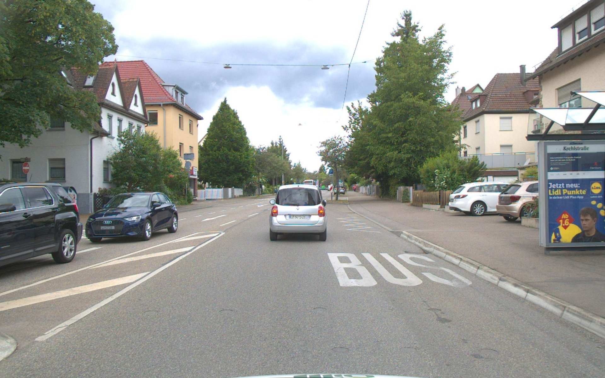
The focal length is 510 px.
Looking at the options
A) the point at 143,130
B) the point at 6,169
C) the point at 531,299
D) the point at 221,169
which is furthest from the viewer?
the point at 221,169

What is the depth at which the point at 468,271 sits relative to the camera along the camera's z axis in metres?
9.34

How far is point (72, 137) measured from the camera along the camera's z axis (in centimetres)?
3278

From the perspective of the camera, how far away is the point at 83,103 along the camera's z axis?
28.8 m

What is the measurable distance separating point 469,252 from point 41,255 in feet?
28.2

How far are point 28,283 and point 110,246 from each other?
5.72 meters

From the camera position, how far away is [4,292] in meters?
7.68

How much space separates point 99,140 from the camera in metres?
33.9

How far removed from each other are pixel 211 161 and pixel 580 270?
58722 millimetres

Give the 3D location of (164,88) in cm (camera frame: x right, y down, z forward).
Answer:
(-1471, -956, 5254)

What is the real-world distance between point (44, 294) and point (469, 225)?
1406 cm

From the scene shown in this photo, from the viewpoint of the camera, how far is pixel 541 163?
400 inches

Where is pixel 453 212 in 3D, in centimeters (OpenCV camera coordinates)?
(739, 128, 2579)

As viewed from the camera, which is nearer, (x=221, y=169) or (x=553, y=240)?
(x=553, y=240)

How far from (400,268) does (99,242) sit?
32.9ft

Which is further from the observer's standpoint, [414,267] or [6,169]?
[6,169]

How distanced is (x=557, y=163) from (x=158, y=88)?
46856 millimetres

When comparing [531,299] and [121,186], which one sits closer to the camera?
[531,299]

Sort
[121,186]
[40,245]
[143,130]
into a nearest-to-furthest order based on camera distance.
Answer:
[40,245] < [121,186] < [143,130]

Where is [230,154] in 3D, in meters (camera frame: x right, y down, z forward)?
(-9.71, -3.83, 64.47)

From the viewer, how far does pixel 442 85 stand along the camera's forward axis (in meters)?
40.8

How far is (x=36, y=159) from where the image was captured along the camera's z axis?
108 feet

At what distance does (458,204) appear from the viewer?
23447 mm
